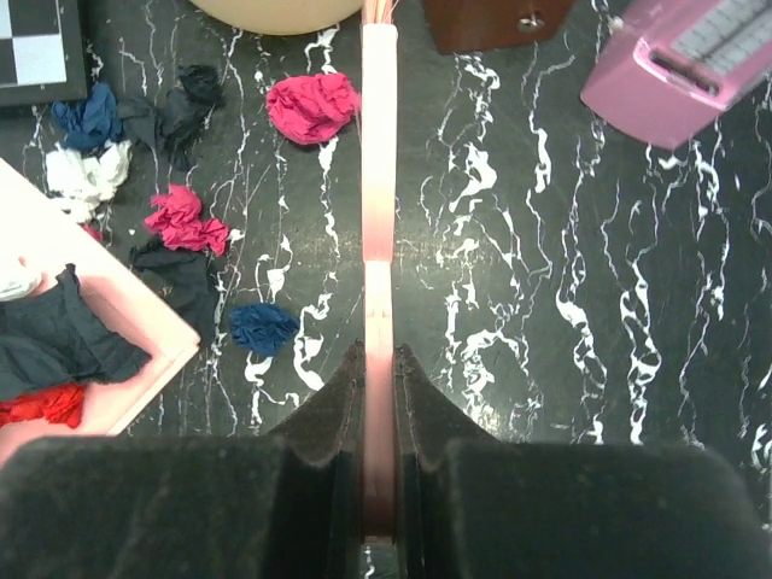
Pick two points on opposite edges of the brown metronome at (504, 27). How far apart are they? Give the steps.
Actual size ≈ 10.3 cm
Endpoints: (430, 27), (559, 27)
Size in pixels = 559 − 430 = 129 px
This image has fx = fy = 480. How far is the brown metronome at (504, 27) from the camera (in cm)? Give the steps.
Depth = focal length × actual size / size in pixels = 480 × 10.3 / 129 = 38.3 cm
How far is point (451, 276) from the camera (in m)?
0.39
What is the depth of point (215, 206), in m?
0.38
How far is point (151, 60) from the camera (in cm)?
37.9
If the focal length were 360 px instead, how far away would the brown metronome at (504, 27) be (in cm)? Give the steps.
Depth = focal length × actual size / size in pixels = 360 × 10.3 / 129 = 28.7 cm
